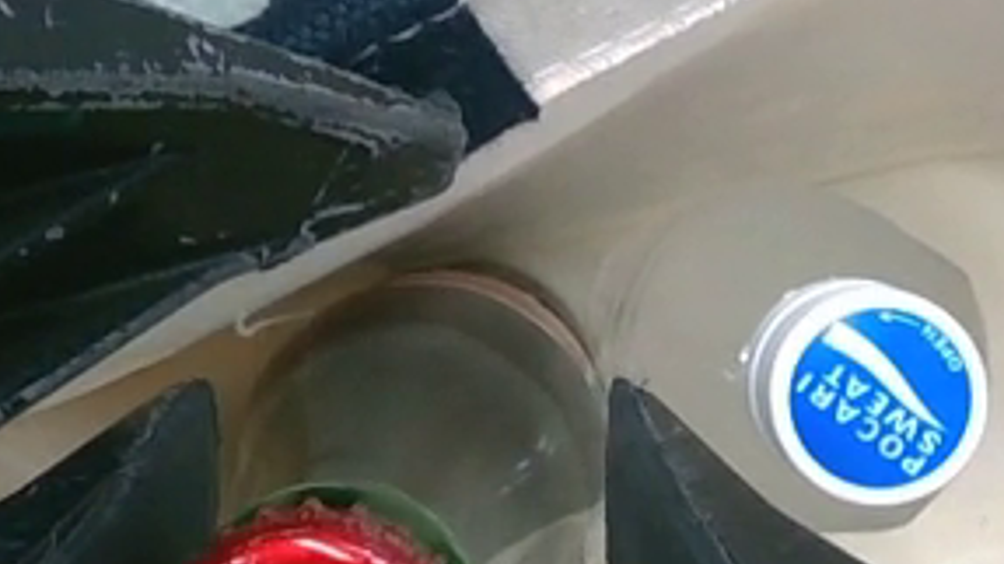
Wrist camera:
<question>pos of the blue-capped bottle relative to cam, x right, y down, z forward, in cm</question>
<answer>(4.7, 1.2, 18.6)</answer>
